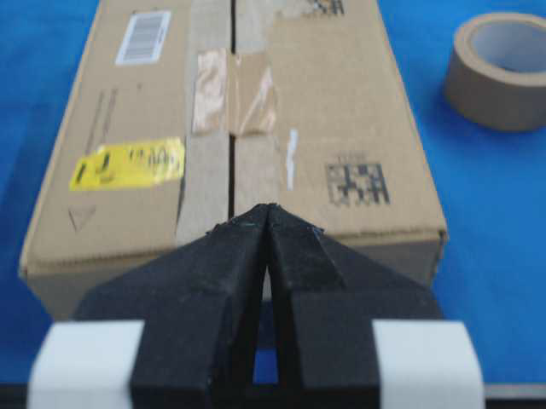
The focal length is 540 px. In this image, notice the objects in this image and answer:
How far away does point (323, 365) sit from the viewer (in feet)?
0.21

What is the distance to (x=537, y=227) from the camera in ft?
1.24

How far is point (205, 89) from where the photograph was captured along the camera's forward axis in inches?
13.39

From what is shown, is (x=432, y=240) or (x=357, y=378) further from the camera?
(x=432, y=240)

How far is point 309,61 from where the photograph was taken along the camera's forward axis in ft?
1.17

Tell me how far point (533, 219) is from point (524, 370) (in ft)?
0.39

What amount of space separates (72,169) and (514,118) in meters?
0.34

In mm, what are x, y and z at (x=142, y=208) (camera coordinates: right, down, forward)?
(-62, 4, 280)

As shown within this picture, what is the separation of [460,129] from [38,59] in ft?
1.35

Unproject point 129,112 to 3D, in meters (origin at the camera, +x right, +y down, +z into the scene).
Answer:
(-0.082, -0.054, 0.335)

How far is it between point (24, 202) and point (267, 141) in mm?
219

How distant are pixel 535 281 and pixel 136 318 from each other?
33.9 cm

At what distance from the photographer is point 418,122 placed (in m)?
0.46

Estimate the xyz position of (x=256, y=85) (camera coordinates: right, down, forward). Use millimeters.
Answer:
(-4, -72, 340)

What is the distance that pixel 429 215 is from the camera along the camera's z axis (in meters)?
0.27

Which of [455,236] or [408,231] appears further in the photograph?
[455,236]

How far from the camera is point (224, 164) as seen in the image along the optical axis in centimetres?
29.5

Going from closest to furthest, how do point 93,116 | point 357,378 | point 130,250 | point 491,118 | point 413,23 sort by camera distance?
point 357,378, point 130,250, point 93,116, point 491,118, point 413,23

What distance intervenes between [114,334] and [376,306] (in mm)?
34

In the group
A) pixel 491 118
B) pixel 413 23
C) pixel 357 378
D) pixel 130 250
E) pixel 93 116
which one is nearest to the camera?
pixel 357 378

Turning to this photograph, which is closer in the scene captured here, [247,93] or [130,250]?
[130,250]

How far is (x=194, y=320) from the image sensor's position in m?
0.07

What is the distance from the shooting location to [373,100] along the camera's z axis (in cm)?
32.5
